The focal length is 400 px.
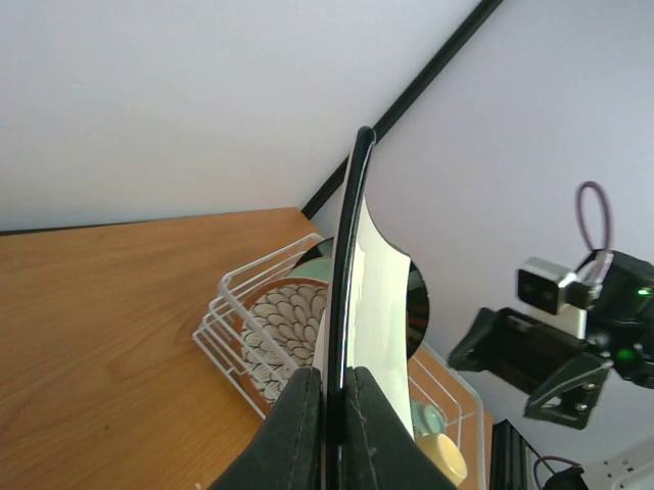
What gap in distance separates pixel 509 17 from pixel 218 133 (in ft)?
2.39

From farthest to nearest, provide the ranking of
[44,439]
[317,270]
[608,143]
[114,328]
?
[608,143], [317,270], [114,328], [44,439]

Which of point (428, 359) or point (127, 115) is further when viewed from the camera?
point (428, 359)

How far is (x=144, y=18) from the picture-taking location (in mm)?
381

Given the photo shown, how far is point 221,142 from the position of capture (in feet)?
2.02

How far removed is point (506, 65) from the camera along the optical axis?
89.6 centimetres

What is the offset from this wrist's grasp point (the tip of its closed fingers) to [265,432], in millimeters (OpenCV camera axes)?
(-11, -5, -32)

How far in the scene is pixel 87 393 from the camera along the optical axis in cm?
37.5

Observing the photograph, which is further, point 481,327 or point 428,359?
point 428,359

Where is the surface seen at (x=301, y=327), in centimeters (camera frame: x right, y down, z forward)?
(-2.6, 9.6, 47.3)

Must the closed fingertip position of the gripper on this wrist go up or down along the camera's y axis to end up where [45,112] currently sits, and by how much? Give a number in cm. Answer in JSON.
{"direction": "up", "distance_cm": 16.5}

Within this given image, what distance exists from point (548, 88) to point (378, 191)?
441 mm

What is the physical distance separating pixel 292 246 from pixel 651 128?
2.529ft

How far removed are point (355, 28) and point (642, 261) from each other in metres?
0.51

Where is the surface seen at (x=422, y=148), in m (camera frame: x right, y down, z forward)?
(0.245, -0.242, 0.989)

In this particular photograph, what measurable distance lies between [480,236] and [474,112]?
291 millimetres

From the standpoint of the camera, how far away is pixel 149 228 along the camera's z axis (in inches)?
23.97

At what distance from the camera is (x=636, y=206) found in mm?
821

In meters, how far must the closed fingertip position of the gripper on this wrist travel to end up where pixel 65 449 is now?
0.35

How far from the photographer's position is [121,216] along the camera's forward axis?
23.05 inches

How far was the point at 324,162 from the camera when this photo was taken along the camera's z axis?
0.97 m

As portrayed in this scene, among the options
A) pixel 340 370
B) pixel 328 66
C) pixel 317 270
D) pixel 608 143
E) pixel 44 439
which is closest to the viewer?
pixel 340 370

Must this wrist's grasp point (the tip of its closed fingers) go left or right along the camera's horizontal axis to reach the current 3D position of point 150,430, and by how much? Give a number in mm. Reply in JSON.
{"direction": "left", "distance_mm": 172}

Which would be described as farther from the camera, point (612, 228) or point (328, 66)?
point (612, 228)

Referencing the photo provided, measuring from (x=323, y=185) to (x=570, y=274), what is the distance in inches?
30.67

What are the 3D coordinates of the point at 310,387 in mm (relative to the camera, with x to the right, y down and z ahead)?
(-3, 28, 80)

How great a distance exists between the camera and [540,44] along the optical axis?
865mm
